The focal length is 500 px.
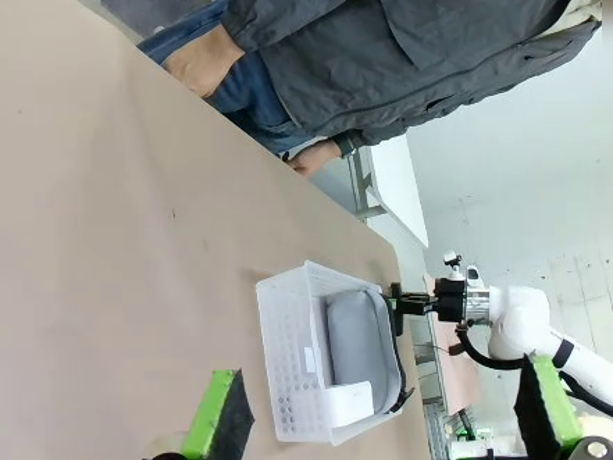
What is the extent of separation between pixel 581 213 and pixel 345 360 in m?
3.369

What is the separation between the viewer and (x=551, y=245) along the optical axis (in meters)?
3.439

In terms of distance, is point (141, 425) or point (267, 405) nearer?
point (141, 425)

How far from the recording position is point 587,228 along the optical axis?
3.331 meters

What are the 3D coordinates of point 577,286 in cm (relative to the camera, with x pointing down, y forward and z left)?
(41.2, 324.5, -195.2)

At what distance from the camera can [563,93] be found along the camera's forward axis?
110.65 inches

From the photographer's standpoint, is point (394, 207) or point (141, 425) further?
point (394, 207)

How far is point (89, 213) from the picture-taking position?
0.391 metres

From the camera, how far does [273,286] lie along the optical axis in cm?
59.3

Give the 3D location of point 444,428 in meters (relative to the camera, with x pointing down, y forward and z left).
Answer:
(0.864, 1.998, -0.584)

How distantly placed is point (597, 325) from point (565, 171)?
1.219 metres

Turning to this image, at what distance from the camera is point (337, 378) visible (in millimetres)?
712

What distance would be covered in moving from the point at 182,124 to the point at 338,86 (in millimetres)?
309

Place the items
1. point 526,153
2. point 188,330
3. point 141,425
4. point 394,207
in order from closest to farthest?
point 141,425, point 188,330, point 394,207, point 526,153

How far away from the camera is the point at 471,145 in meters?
3.334

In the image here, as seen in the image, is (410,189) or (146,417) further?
(410,189)

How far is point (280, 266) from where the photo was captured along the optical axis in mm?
676

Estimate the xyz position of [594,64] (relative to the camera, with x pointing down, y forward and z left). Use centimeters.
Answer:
(-101.3, 255.8, -170.7)

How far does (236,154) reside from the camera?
65.0 centimetres

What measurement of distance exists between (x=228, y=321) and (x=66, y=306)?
215 millimetres

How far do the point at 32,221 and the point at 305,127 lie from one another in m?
0.563

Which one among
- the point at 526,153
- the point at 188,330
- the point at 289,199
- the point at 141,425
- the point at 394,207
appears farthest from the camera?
the point at 526,153

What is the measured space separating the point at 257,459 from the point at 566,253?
136.61 inches
